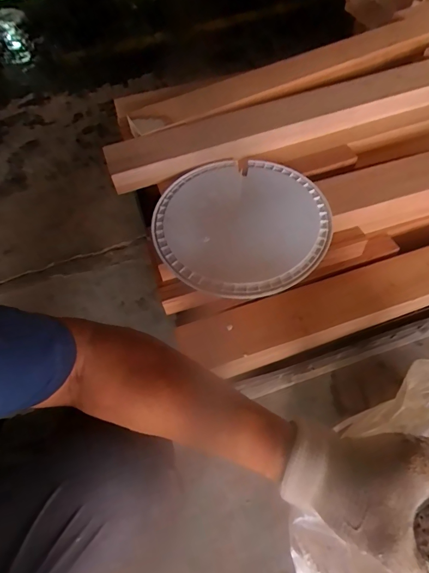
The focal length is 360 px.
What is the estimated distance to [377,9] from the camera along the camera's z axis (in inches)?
54.07

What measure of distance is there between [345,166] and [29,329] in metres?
0.62

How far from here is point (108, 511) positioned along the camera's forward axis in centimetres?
32.4

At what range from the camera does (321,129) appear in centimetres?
71.9

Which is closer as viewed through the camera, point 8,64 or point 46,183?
point 46,183

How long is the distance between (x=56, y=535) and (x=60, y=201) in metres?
1.09

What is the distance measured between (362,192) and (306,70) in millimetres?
328

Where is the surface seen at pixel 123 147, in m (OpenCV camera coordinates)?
(-0.181, -0.276, 0.724)

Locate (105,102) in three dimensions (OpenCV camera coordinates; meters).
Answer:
(-0.418, -0.706, 1.400)

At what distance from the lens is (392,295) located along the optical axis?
2.045 feet

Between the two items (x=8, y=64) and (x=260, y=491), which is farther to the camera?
(x=8, y=64)

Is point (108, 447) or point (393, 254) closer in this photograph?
point (108, 447)

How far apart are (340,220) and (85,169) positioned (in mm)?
993

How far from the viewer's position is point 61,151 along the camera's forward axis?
52.90 inches

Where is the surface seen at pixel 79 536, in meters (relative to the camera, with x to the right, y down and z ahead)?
(-0.120, 0.221, 0.326)

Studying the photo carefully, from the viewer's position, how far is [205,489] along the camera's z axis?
0.67 m

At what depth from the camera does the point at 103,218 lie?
1114mm

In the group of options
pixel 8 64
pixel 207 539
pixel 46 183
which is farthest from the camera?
pixel 8 64

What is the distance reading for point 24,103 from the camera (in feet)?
4.96

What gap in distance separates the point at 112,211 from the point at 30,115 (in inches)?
30.46

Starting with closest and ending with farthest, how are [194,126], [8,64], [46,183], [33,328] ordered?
[33,328]
[194,126]
[46,183]
[8,64]

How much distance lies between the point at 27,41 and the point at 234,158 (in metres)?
1.66

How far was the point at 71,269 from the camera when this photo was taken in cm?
100.5
